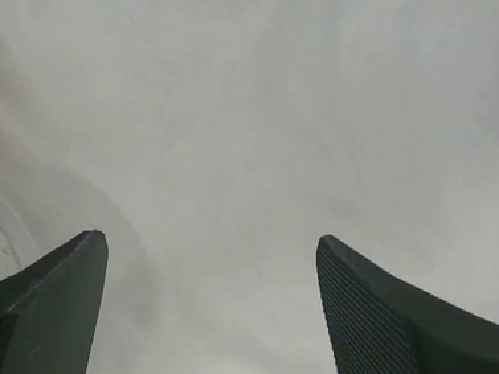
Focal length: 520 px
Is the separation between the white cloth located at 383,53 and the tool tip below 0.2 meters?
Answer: no
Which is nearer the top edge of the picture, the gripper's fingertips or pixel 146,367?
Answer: the gripper's fingertips
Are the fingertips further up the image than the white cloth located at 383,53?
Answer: no
